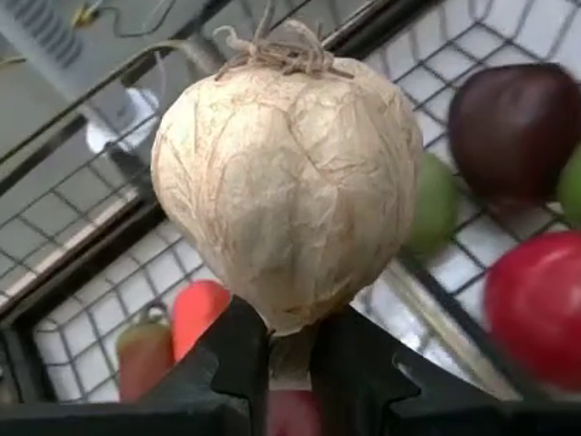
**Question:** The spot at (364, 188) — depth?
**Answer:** 0.075 m

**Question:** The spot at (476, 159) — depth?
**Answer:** 0.250 m

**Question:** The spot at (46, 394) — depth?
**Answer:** 0.288 m

